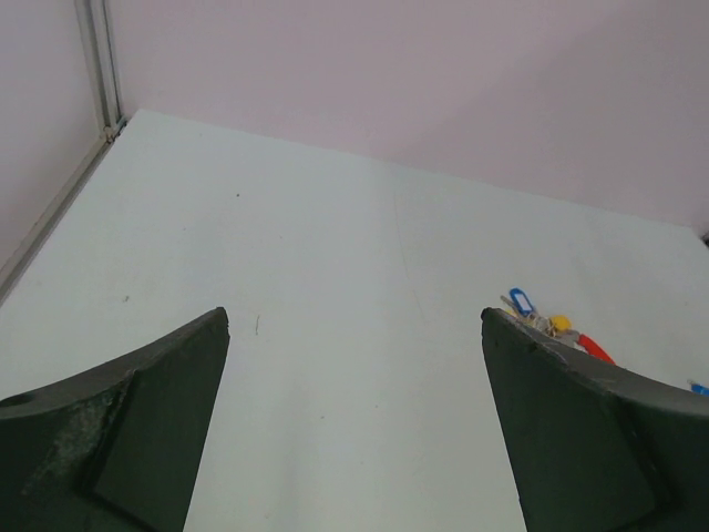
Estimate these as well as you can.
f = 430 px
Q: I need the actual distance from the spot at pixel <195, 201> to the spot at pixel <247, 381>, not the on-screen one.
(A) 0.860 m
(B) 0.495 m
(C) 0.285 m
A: C
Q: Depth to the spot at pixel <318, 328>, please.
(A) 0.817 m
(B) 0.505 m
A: B
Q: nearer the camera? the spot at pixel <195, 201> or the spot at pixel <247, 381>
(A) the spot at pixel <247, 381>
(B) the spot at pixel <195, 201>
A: A
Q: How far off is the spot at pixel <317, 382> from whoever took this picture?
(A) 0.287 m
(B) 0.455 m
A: B
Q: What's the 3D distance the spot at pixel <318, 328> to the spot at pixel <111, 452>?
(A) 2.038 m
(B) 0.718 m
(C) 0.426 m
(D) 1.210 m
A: C
